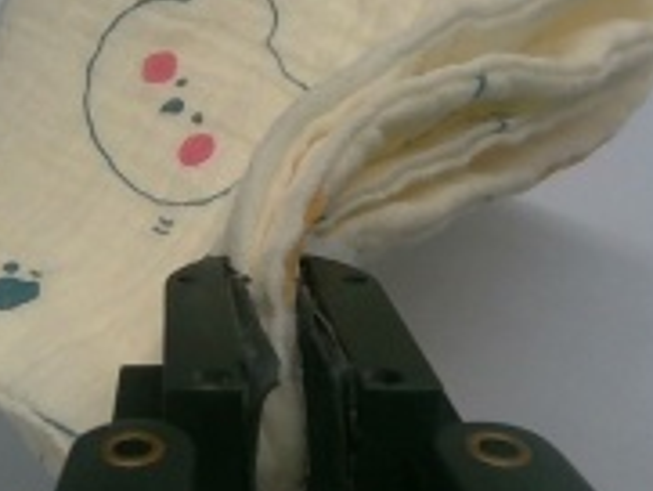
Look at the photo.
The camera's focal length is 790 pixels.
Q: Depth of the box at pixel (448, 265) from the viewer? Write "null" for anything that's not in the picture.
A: null
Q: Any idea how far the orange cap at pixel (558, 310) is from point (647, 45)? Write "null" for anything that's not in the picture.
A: null
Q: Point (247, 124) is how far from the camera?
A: 16.2 cm.
